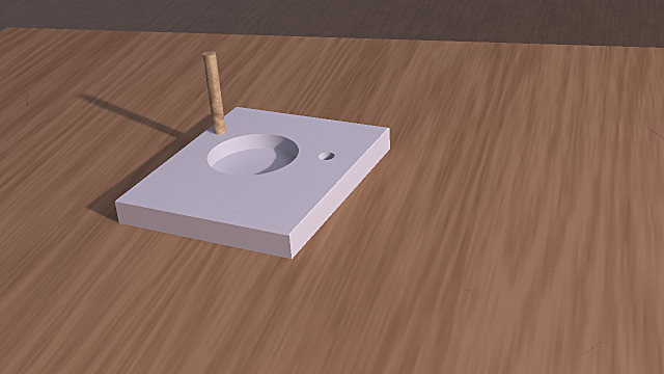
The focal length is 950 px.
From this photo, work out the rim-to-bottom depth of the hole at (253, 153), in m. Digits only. 0.009
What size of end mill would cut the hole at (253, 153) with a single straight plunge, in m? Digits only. 0.048
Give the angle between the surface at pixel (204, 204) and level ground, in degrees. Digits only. 0
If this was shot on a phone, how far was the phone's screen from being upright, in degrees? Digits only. 29
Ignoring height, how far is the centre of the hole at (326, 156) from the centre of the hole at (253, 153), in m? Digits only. 0.039
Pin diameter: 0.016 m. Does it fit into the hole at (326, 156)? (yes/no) No
